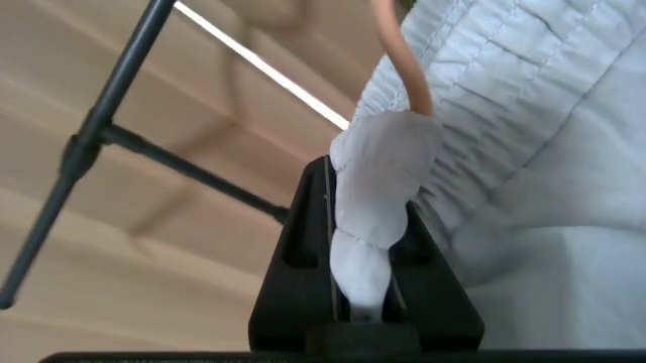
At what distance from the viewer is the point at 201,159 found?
21.82 inches

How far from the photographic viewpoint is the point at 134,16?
42.0cm

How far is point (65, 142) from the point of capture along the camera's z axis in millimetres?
452

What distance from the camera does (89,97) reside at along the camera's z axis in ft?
1.476

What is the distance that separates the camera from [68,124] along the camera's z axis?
44.7 centimetres

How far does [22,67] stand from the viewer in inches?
16.09

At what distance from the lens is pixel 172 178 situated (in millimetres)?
547

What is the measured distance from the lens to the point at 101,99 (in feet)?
1.264
